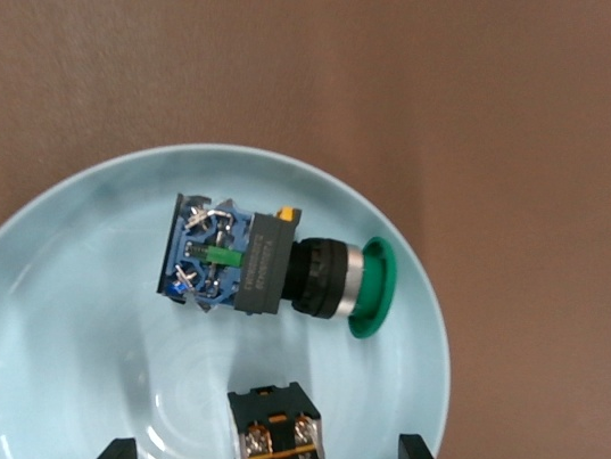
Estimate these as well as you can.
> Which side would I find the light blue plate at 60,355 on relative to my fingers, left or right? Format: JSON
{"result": "left"}
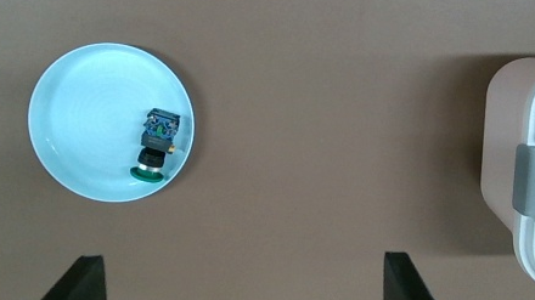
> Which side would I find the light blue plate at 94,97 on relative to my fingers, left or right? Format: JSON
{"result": "left"}
